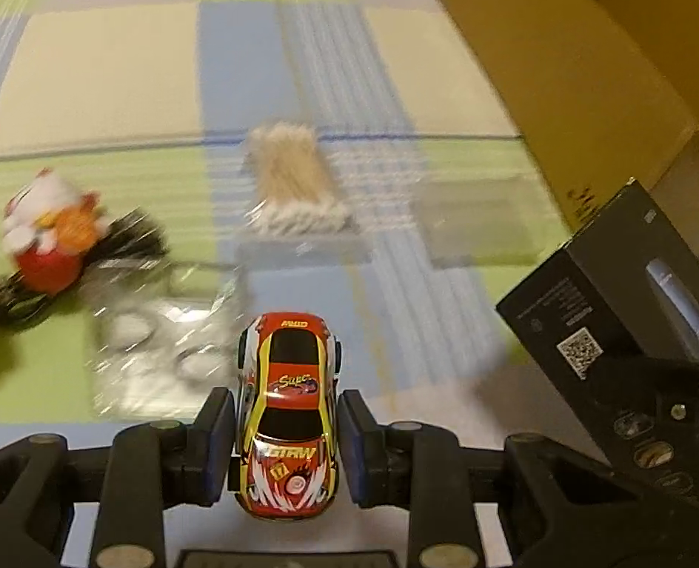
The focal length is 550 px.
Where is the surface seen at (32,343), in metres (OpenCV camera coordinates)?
(-0.152, 0.030, 0.236)

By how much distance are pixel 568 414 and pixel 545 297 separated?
12.9 cm

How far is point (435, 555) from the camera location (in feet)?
0.210

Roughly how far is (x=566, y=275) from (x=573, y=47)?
22.5cm

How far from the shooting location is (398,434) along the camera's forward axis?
0.364 feet

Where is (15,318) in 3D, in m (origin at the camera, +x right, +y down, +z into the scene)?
(-0.160, 0.018, 0.232)

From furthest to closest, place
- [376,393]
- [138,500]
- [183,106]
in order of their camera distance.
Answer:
1. [183,106]
2. [376,393]
3. [138,500]

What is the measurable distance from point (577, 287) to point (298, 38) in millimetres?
330

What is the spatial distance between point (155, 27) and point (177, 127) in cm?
12.2

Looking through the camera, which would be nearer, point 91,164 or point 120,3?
point 91,164

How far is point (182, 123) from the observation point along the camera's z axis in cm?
33.5

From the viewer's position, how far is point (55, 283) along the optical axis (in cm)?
22.5

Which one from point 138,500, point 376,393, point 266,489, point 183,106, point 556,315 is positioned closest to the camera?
point 138,500

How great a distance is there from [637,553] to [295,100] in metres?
0.358

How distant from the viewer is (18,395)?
220mm

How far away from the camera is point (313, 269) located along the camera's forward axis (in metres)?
0.297

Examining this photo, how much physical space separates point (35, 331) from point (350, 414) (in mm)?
185

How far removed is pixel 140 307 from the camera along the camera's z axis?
9.25 inches

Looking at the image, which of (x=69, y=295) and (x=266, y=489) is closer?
(x=266, y=489)

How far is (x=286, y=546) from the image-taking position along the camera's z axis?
216 millimetres

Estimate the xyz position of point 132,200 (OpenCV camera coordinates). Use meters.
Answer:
(-0.122, -0.047, 0.295)

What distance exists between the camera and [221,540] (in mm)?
211

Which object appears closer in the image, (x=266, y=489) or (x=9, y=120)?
(x=266, y=489)
